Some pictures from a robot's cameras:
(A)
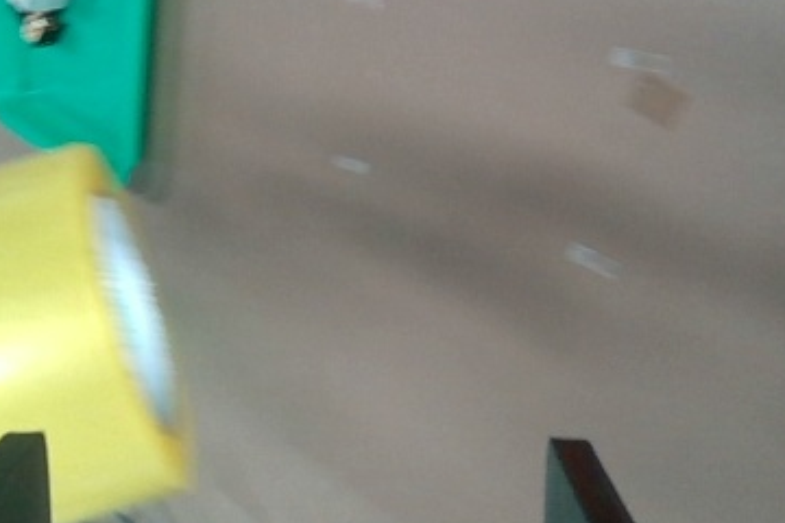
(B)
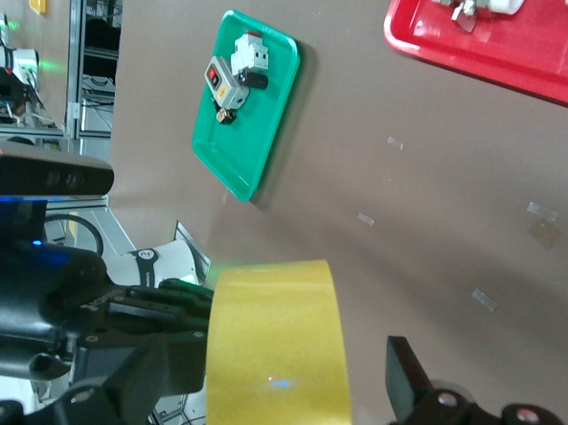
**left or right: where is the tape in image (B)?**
right

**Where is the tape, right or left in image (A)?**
left

